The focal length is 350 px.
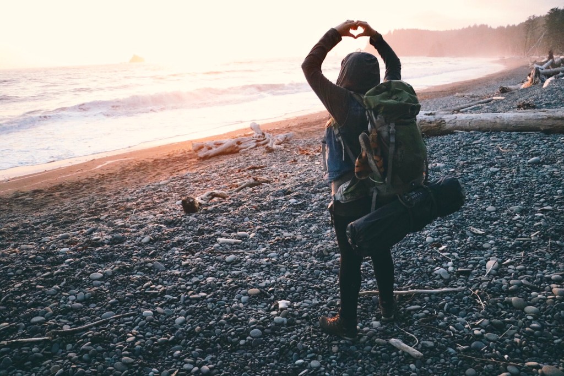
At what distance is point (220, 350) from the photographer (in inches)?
138

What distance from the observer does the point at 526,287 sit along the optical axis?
3.76 meters

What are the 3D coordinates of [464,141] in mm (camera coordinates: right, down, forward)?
(4623, -1185, 8789)

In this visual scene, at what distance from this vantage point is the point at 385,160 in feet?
8.33

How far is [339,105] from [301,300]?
2531 millimetres

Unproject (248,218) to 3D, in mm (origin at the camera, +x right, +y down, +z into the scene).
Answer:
(-639, 592, 6660)

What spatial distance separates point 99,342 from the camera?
367cm

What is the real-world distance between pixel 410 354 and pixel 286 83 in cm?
3725

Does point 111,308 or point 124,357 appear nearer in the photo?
point 124,357

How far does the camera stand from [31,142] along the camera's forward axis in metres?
17.1

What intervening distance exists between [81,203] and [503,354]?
30.5ft

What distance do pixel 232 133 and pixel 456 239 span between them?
44.0 feet

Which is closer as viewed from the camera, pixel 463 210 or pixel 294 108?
pixel 463 210

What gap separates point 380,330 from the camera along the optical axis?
3.54 m

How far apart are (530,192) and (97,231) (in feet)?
25.4

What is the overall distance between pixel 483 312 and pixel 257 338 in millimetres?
2334

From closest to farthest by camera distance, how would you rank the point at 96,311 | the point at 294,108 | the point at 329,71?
the point at 96,311, the point at 294,108, the point at 329,71

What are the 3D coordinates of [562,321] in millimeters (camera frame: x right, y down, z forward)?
(2616, 1248, 3236)

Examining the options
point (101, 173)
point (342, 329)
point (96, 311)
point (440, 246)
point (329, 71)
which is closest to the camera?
point (342, 329)

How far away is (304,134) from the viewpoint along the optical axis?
15.2m

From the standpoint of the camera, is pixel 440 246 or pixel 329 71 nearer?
pixel 440 246

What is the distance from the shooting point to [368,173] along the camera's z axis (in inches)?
104

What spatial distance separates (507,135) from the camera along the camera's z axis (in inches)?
336
